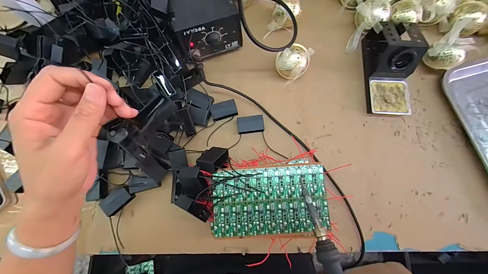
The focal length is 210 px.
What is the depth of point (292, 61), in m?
0.360
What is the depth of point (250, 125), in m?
0.383
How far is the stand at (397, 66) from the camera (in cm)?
37.5
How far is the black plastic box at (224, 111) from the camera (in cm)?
39.5
